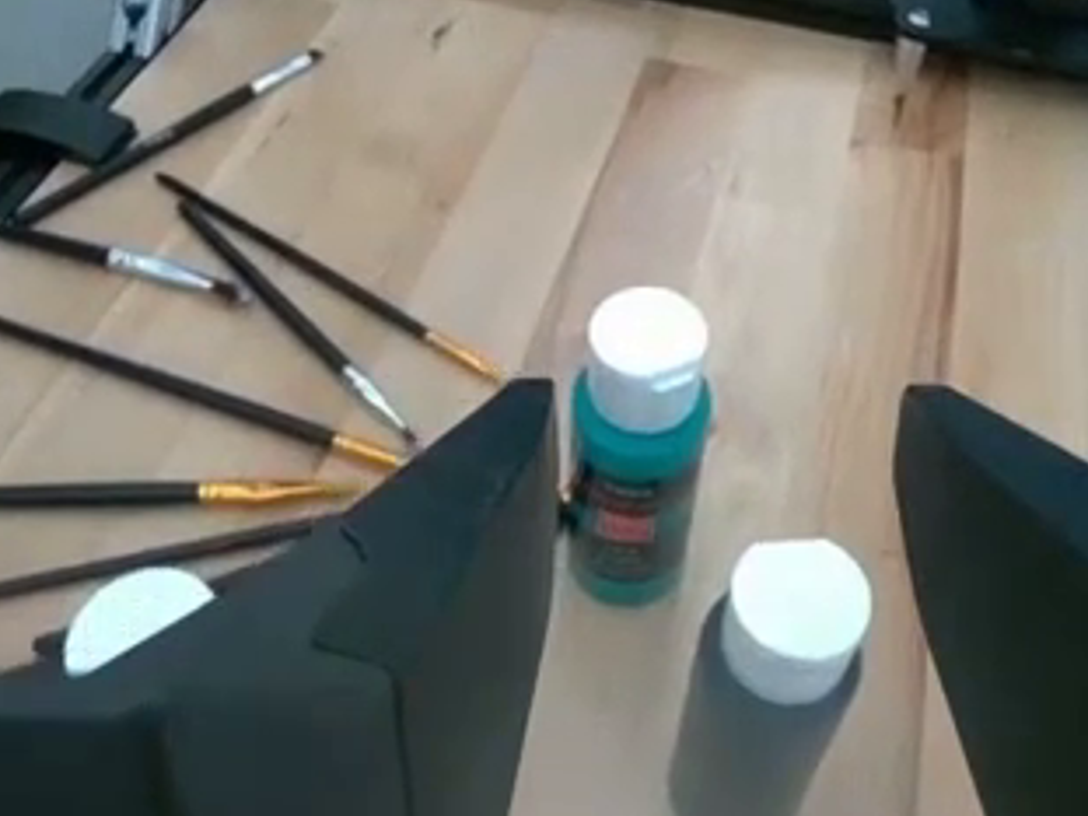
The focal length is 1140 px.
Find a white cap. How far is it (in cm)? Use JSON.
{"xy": [799, 600], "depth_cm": 21.4}
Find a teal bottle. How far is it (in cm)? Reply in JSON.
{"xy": [641, 390], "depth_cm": 25.3}
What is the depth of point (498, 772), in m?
0.084
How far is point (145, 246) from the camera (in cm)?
40.0
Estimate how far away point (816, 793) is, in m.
0.290
